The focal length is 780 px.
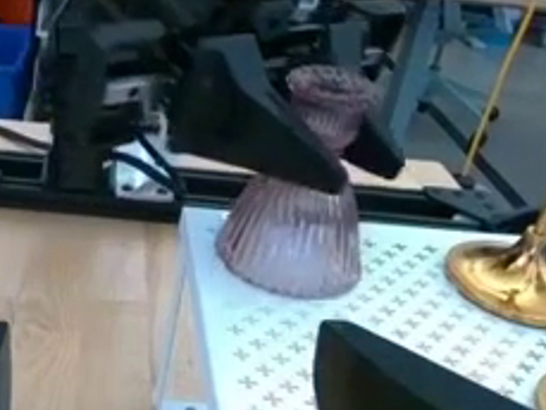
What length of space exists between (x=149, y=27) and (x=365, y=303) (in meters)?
0.155

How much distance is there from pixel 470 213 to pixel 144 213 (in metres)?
0.293

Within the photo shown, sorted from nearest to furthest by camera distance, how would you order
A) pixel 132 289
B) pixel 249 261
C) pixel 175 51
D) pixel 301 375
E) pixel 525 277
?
pixel 301 375 < pixel 175 51 < pixel 249 261 < pixel 525 277 < pixel 132 289

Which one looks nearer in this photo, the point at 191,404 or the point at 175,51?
the point at 175,51

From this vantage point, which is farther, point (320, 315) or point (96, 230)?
point (96, 230)

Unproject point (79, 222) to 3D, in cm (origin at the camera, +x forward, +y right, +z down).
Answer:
(63.2, -16.2, 1.5)

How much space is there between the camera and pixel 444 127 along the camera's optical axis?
3.382 m

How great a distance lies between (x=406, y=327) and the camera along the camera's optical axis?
352 millimetres

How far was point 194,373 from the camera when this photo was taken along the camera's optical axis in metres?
0.499

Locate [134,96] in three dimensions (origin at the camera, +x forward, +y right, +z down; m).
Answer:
(0.333, -0.061, -0.047)

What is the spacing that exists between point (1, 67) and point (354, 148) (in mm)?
1982

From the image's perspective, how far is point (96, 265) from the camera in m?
0.584

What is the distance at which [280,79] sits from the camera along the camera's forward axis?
1.243 feet

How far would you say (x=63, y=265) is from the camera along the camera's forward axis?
574 mm

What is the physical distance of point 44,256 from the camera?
578 millimetres

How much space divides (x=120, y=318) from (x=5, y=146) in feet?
0.870

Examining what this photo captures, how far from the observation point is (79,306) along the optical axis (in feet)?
1.751

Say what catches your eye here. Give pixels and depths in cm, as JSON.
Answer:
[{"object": "pink holder", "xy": [294, 215], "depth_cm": 35.2}]
